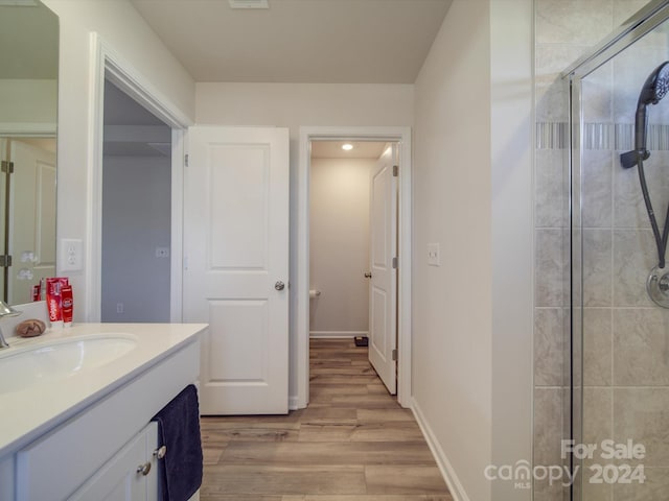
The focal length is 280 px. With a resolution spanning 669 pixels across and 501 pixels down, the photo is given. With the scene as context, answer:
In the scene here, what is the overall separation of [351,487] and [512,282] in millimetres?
1219

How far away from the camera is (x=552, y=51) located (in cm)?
106

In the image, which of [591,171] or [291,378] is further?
[291,378]

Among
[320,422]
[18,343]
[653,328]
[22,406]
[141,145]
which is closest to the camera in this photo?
[22,406]

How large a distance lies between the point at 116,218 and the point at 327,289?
8.95 feet

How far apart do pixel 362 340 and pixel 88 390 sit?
3.09m

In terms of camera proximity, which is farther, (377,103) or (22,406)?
(377,103)

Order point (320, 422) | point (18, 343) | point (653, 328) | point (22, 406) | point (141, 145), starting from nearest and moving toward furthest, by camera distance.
1. point (22, 406)
2. point (18, 343)
3. point (653, 328)
4. point (320, 422)
5. point (141, 145)

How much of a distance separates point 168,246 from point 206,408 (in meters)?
2.28

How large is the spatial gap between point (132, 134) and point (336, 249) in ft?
8.24

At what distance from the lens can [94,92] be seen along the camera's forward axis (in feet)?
3.98

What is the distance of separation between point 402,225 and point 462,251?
83cm

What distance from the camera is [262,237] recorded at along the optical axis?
6.45 feet

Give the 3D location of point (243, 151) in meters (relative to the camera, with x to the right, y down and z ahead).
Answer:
(-0.63, -0.68, 1.96)

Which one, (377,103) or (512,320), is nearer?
(512,320)

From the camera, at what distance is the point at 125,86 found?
1.44 m

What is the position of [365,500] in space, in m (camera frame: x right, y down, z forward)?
(0.14, 1.15, 1.30)

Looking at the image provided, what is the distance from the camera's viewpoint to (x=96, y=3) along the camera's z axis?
1.24 m

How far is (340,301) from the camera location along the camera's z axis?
3.71 metres

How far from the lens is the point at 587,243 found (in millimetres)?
1062

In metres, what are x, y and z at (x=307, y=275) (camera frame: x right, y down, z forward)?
(-0.20, 0.18, 2.07)

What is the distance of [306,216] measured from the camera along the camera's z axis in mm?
2059

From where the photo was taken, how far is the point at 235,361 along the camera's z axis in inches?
76.7
